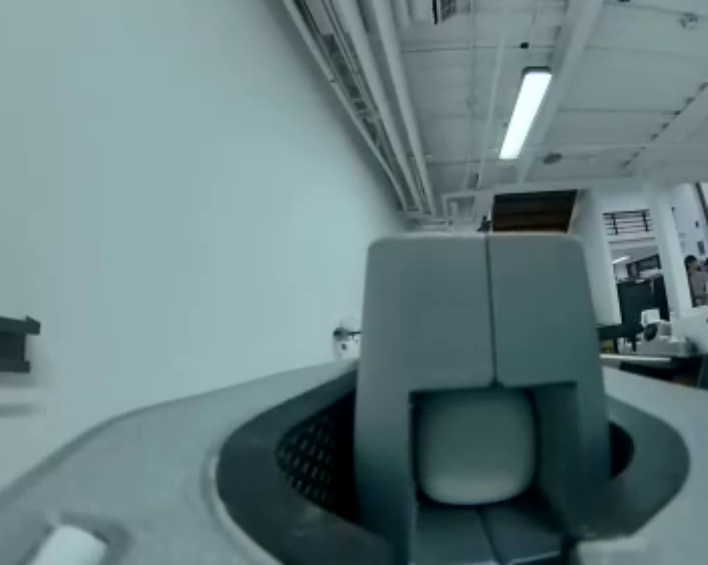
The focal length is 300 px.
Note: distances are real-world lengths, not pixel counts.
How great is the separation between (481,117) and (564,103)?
0.790 metres

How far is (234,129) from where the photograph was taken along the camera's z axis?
43.32 inches

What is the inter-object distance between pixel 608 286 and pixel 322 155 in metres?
3.591

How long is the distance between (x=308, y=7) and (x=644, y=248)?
16.095ft

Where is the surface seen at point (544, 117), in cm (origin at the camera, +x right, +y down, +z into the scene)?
(152.2, -134.6, 191.6)

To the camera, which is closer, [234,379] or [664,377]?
[664,377]

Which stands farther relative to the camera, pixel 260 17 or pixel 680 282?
pixel 680 282

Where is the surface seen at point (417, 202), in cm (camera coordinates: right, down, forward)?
(73.4, -95.9, 353.2)

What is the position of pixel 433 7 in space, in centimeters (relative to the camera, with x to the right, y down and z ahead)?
(30.6, -137.6, 110.6)

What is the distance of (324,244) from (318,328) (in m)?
0.499

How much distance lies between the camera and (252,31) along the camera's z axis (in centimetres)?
106.6

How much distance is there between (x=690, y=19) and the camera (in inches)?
26.06

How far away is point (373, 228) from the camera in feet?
9.415

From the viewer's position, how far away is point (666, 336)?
0.177 meters

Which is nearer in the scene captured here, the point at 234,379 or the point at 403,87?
the point at 234,379

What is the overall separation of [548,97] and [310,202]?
1.914 m

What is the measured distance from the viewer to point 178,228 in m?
0.905

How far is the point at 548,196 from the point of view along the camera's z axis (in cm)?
336.1

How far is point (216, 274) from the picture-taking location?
42.27 inches

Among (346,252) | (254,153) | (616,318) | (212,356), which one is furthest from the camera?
(616,318)

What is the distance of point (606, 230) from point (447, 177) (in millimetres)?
2426

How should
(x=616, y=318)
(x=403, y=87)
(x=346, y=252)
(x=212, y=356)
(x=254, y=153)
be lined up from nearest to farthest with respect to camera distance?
(x=212, y=356) → (x=254, y=153) → (x=403, y=87) → (x=346, y=252) → (x=616, y=318)

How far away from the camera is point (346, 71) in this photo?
1.790 m
